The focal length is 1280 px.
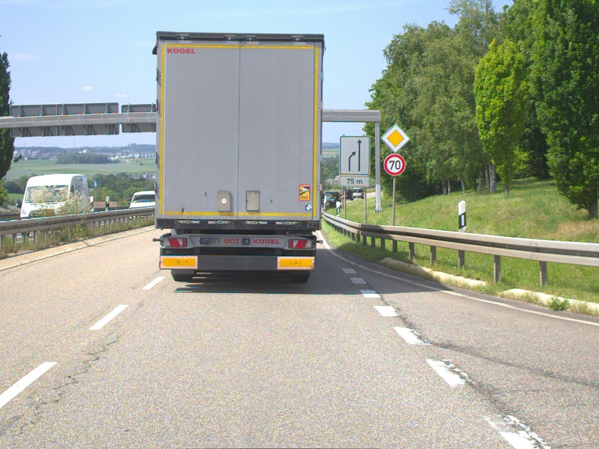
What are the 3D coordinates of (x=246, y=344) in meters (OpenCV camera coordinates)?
(-0.54, 1.23, 13.24)

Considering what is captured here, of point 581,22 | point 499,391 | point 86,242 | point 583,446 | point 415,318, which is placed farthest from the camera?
point 86,242

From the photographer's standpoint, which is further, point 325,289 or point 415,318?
point 325,289

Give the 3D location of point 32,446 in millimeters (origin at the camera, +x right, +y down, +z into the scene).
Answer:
(-1643, 1358, 7858)

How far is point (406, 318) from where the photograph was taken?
16423mm

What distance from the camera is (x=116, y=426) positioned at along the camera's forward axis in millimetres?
8559

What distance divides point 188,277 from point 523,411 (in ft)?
41.3

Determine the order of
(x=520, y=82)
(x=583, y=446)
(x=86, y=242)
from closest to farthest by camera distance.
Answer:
(x=583, y=446) → (x=86, y=242) → (x=520, y=82)

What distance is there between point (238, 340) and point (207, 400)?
3.96 meters

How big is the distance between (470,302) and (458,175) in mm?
59664

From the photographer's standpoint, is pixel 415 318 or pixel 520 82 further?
pixel 520 82

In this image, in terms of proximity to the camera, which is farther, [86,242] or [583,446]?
[86,242]

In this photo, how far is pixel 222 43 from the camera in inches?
746

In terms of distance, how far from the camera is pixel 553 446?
8116 mm

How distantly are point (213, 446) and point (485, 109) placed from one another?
190ft

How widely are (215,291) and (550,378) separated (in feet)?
31.4

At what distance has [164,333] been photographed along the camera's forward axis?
14.2 m

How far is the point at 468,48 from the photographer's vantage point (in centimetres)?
6435

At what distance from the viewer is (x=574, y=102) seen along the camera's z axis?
32466mm

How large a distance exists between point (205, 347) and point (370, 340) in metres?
1.88

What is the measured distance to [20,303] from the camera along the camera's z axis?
17.9m

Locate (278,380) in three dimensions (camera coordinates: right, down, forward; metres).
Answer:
(-0.18, 1.30, 10.77)

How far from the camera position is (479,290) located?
20.7 meters
